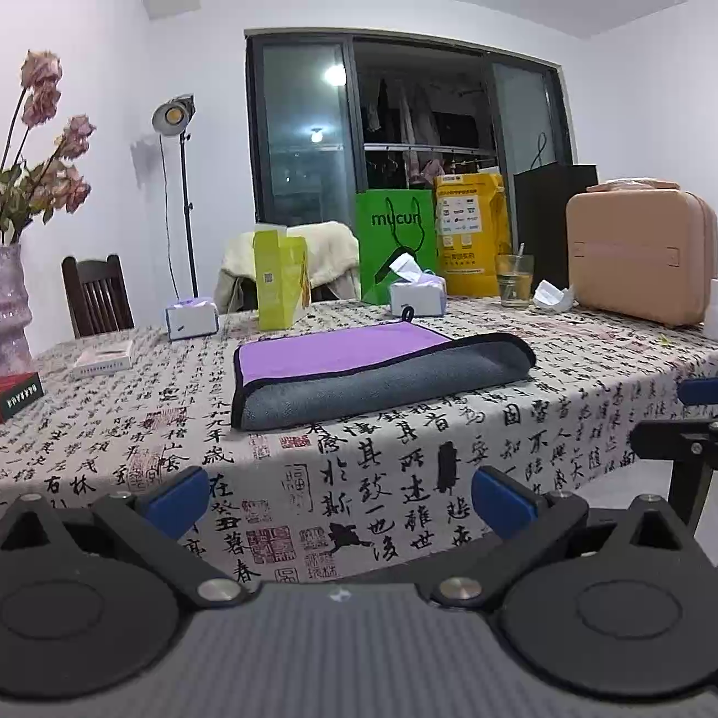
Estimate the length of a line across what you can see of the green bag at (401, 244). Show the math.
Physical span: about 18.4 cm
Edges: (359, 248), (435, 242)
Span in the image = sqrt((435 - 359)^2 + (248 - 242)^2) = 76 px
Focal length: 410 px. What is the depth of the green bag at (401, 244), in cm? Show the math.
Distance = focal length * physical span / span in the image = 410 * 18.4 / 76 = 99.3 cm
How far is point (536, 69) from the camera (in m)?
2.303
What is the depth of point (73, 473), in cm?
27.2
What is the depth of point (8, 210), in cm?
48.2
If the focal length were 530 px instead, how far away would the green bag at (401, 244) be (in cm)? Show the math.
Distance = focal length * physical span / span in the image = 530 * 18.4 / 76 = 128.3 cm
